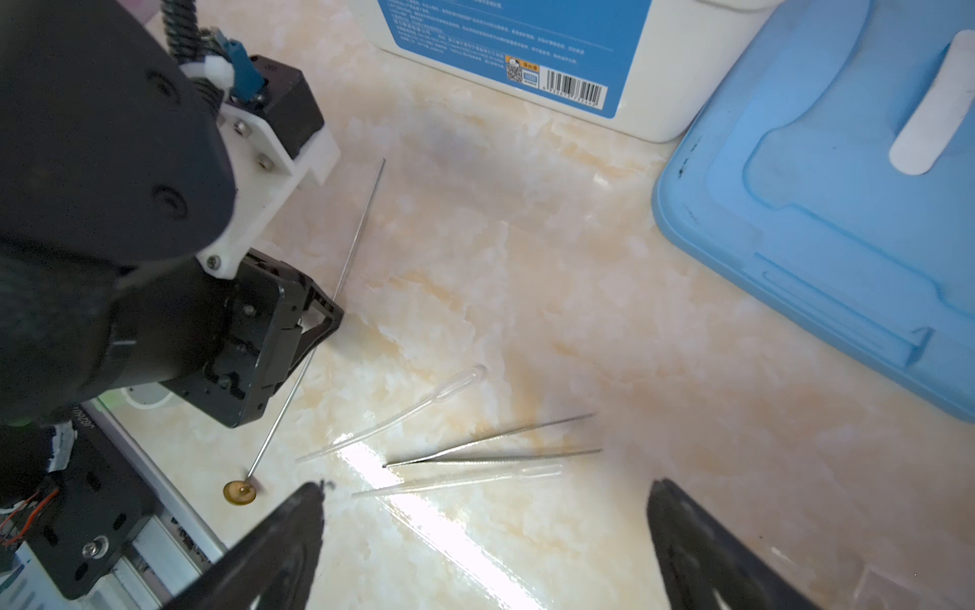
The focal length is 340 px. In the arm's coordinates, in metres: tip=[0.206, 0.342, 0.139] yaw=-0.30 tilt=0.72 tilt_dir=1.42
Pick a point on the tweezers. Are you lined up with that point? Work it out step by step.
Tweezers: pixel (467, 445)
Spot straight below the gripper: (507, 441)
Error right in the picture: about -0.025 m
Error up in the picture: about -0.001 m
Picture right, in the arm's axes = (cos(yaw), sin(yaw)) = (cos(-0.30), sin(-0.30)) = (0.955, -0.296)
Picture up, in the arm's axes = (-sin(yaw), cos(yaw)) = (0.296, 0.955)
Move = error right * picture right + error up * picture up = -0.025 * (0.955, -0.296) + (-0.001) * (0.296, 0.955) = (-0.024, 0.006) m
Target = tip + move = (0.206, 0.342) + (-0.024, 0.006) = (0.182, 0.348) m
Distance to move = sqrt((-0.024)^2 + 0.006^2) = 0.025 m
Lined up (within 0.02 m)? 0.025 >= 0.02, so no
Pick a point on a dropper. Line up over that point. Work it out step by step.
Dropper: pixel (443, 393)
Spot straight below the gripper: (507, 441)
Error right in the picture: about -0.042 m
Error up in the picture: about 0.029 m
Picture right, in the arm's axes = (cos(yaw), sin(yaw)) = (cos(-0.30), sin(-0.30)) = (0.955, -0.296)
Picture up, in the arm's axes = (-sin(yaw), cos(yaw)) = (0.296, 0.955)
Move = error right * picture right + error up * picture up = -0.042 * (0.955, -0.296) + 0.029 * (0.296, 0.955) = (-0.032, 0.040) m
Target = tip + move = (0.206, 0.342) + (-0.032, 0.040) = (0.174, 0.382) m
Distance to move = sqrt((-0.032)^2 + 0.040^2) = 0.051 m
Lined up already (within 0.02 m)? 0.051 >= 0.02, so no
